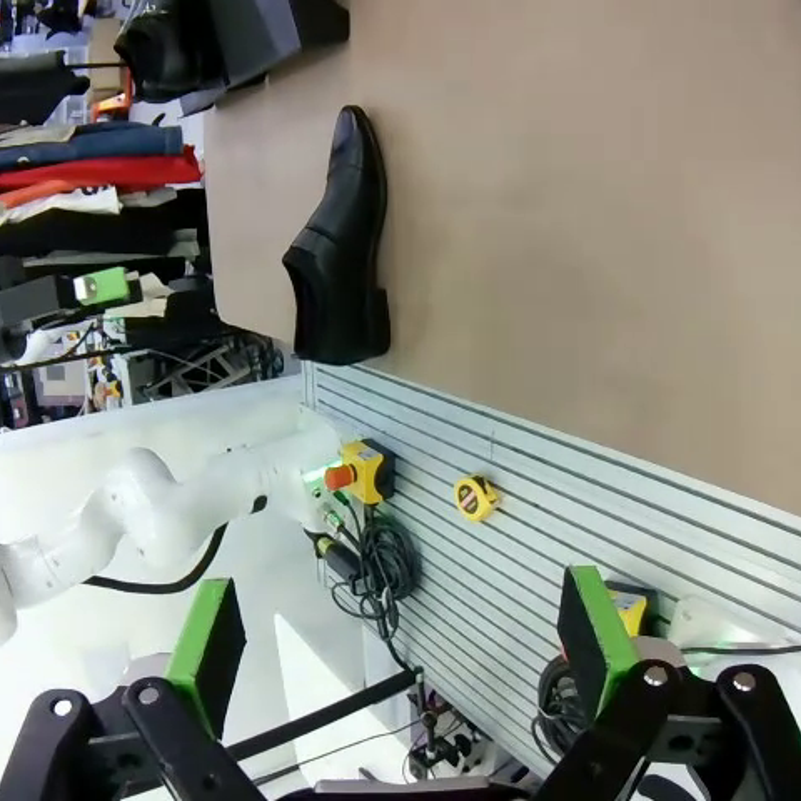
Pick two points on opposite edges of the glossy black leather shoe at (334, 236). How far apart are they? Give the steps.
Physical size ≈ 8.5 cm
Edge pixels: (295, 237), (378, 235)
Size in pixels = √((378 - 295)² + (237 - 235)²) = 83 px
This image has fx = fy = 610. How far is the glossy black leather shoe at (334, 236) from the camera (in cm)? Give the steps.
Distance from the camera = focal length · physical size / size in pixels = 610 · 8.5 / 83 = 62.5 cm
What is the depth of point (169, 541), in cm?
87.2
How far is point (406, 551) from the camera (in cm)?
96.8
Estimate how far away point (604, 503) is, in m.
0.618
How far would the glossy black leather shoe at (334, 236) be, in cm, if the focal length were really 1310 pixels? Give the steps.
Distance from the camera = focal length · physical size / size in pixels = 1310 · 8.5 / 83 = 134.2 cm
